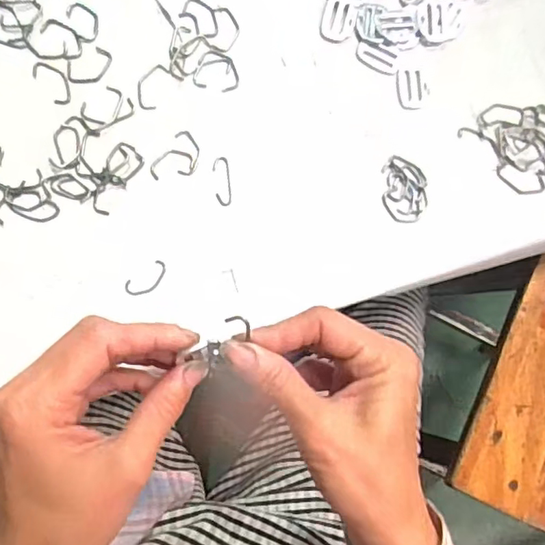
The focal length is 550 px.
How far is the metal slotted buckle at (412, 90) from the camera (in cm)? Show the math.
Edge pixels: (412, 69), (412, 110)
Real size: about 3.2 cm
Apparent size = 110 - 69 = 41 px
Depth = focal length * real size / apparent size = 550 * 3.2 / 41 = 42.9 cm
